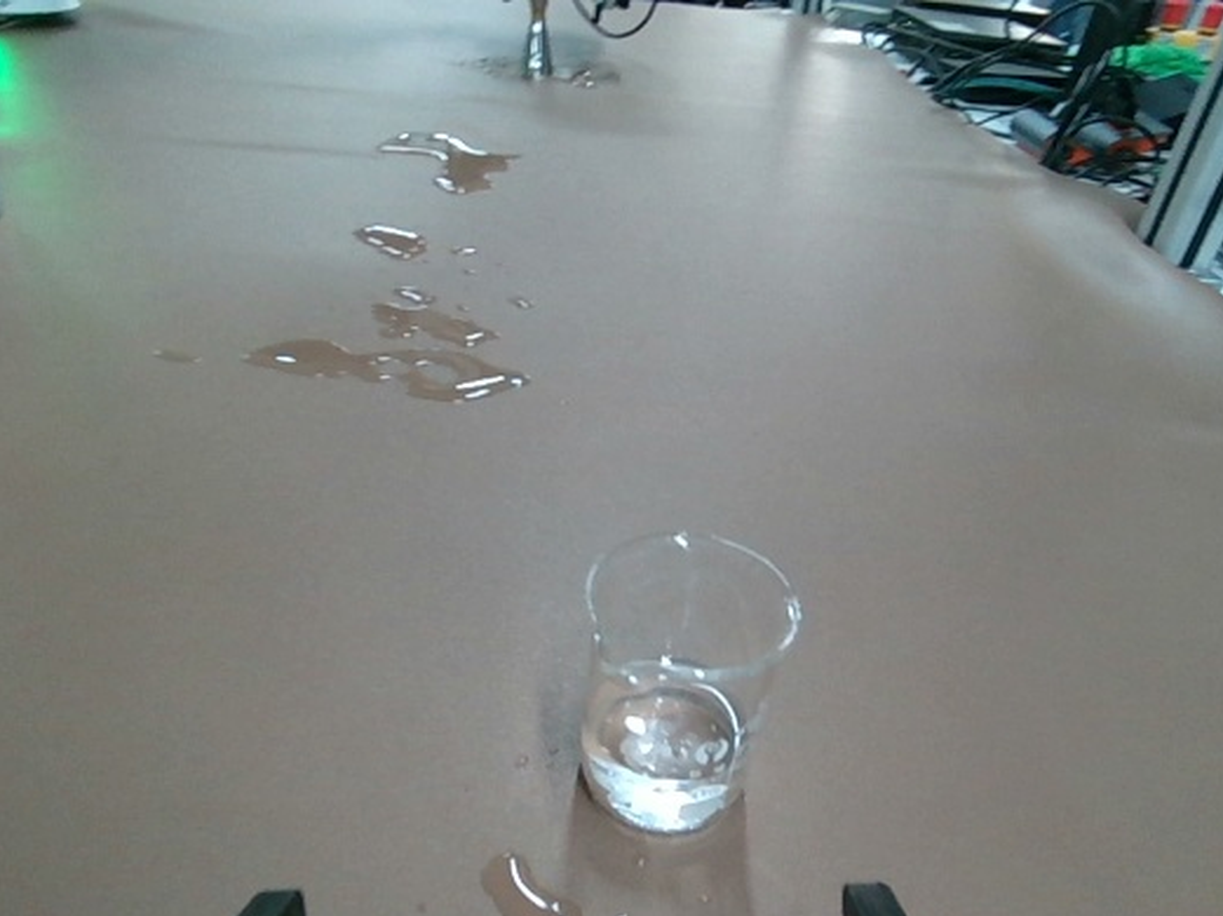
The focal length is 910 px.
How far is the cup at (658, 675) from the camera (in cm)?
27.7
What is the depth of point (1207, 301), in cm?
58.7
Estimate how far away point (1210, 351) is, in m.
0.52
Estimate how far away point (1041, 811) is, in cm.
25.6
